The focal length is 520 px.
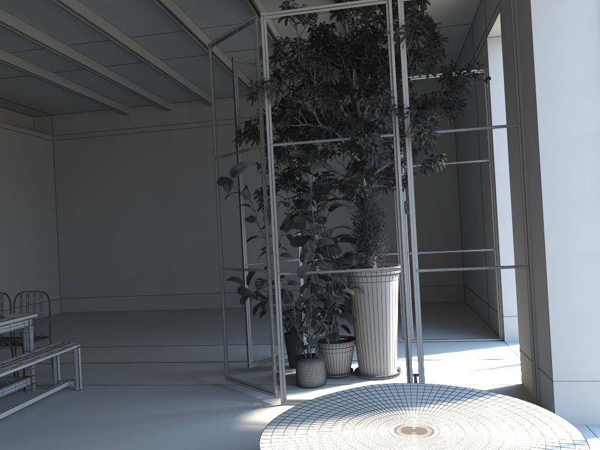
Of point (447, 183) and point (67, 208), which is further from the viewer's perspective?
point (67, 208)

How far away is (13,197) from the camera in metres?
10.1

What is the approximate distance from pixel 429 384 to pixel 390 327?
1517 mm

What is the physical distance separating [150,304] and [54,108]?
455cm

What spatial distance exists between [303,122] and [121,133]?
22.9 feet

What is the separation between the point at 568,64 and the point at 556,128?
46cm

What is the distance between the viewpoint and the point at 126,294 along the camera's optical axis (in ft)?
36.3

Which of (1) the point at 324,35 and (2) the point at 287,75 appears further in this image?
(1) the point at 324,35

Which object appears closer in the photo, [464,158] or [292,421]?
[292,421]

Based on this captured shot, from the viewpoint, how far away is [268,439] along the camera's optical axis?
283cm

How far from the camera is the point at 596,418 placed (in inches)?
146

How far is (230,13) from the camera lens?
664 cm

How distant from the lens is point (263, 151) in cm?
455

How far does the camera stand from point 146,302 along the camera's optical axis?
1098 cm

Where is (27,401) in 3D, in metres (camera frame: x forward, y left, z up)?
(4.68, 2.46, -1.59)

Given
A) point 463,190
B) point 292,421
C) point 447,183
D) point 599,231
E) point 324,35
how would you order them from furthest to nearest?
point 447,183 → point 463,190 → point 324,35 → point 599,231 → point 292,421

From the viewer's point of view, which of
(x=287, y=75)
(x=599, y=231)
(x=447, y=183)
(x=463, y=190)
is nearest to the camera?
(x=599, y=231)

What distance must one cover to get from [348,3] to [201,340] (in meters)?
5.06

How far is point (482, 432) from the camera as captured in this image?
2769 mm

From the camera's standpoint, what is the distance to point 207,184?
35.3ft

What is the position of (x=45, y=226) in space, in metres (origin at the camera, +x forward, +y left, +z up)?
(10.97, 5.37, -0.03)

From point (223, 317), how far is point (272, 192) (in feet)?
4.74

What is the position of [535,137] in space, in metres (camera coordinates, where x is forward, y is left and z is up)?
(3.86, -1.75, 0.65)
